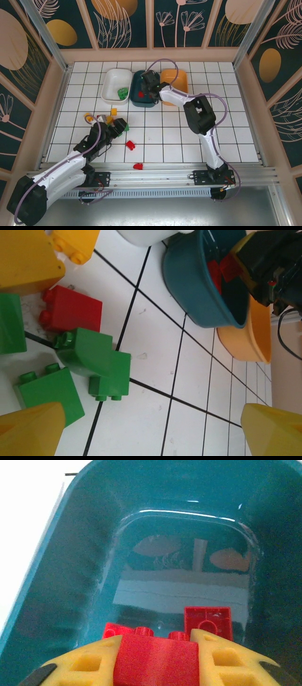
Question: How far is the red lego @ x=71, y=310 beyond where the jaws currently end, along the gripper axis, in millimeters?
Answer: 65mm

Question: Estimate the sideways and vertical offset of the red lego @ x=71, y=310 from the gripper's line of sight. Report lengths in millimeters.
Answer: left: 60mm / up: 34mm

